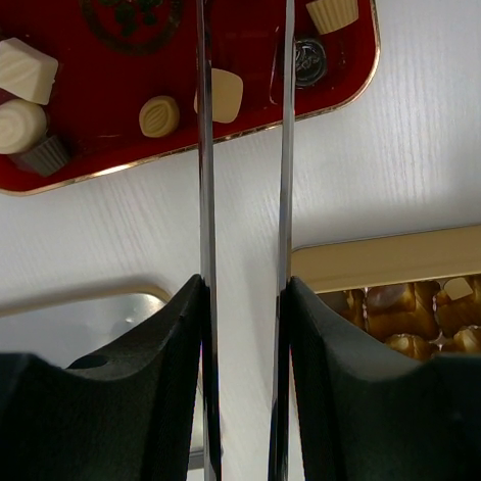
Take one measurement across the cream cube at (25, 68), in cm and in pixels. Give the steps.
Actual size ~ 2.6 cm
Edge pixels: (13, 94), (35, 50)
Apparent size = sqrt((35 - 13)**2 + (94 - 50)**2) = 49 px
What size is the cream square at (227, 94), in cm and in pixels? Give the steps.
Actual size ~ 2.7 cm
Edge pixels: (227, 71), (227, 123)
Apparent size = 123 - 71 = 52 px
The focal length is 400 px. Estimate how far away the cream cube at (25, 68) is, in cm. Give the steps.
Distance = focal length * actual size / apparent size = 400 * 2.6 / 49 = 21.2 cm
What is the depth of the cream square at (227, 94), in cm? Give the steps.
Distance = focal length * actual size / apparent size = 400 * 2.7 / 52 = 20.8 cm
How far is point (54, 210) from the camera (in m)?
0.260
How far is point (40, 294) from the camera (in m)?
0.287
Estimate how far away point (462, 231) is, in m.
0.262
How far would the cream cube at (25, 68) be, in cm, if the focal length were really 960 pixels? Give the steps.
Distance = focal length * actual size / apparent size = 960 * 2.6 / 49 = 50.9 cm
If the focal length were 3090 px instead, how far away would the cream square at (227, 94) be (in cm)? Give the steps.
Distance = focal length * actual size / apparent size = 3090 * 2.7 / 52 = 160.4 cm
